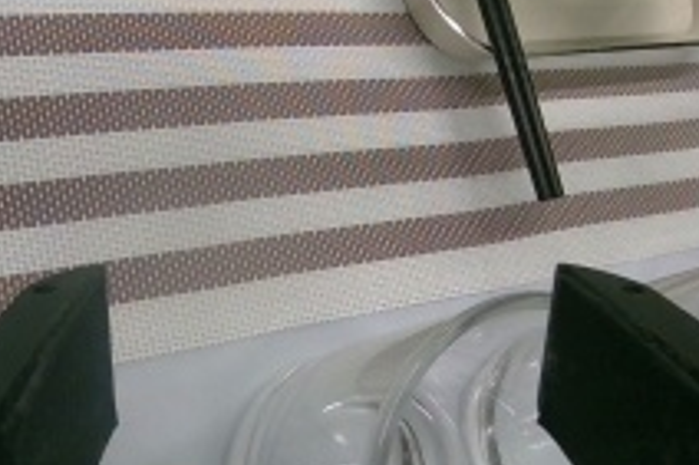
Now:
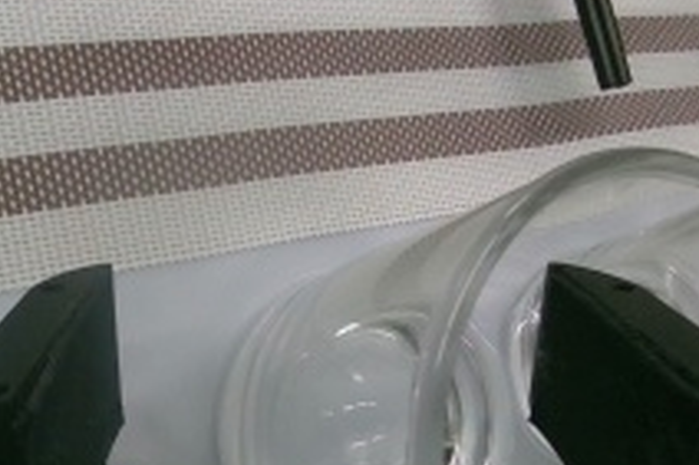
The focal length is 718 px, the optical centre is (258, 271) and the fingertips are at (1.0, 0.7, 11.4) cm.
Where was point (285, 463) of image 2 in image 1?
out of view
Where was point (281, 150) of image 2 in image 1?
[276, 254]
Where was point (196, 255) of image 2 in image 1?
[204, 344]
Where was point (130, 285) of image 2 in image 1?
[153, 370]
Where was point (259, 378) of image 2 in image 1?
[259, 443]
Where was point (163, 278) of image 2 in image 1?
[180, 363]
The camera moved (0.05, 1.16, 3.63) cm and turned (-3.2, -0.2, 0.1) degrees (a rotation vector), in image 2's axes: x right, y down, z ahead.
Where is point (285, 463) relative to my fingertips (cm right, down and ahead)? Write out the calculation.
Same point in image 1: out of view, so can't triangulate
Estimated depth ≈ 15.2 cm
Right of the camera = (x − centre x) × depth ÷ focal length = (285 − 258) × 15.2 ÷ 718 = 0.6 cm
Down from the camera = (y − centre y) × depth ÷ focal length = (463 − 271) × 15.2 ÷ 718 = 4.1 cm
Offset = (right, down, depth) − fingertips = (0.6, 4.1, 15.2) − (1.0, 0.7, 11.4) = (-0.4, 3.4, 3.8) cm
If I closed now, would that point be between the fingertips? no
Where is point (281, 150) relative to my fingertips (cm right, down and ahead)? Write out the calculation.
Same point in image 1: (276, 254)
Lens distortion: small
Without the rotation = (276, 254) rotated by (3.2, 0.2, -0.1) degrees = (278, 214)
Parallax in y = 214 − 150 = 64 px
Pixels from centre = 214 − 271 = -57 px
Depth = (focal length × move down − pixels from centre × move ahead) ÷ parallax = (718 × 1.16 − (-57) × 3.63) ÷ 64 = (832.88 − (-206.91)) ÷ 64 = 1039.79 ÷ 64 = 16.2 cm
Right of the camera = (x − centre x) × depth ÷ focal length = (281 − 258) × 16.2 ÷ 718 = 0.5 cm
Down from the camera = (y − centre y) × depth ÷ focal length = (150 − 271) × 16.2 ÷ 718 = -2.7 cm
Offset = (right, down, depth) − fingertips = (0.5, -2.7, 16.2) − (1.0, 0.7, 11.4) = (-0.5, -3.4, 4.8) cm
If I closed now, would that point be between the fingertips? no
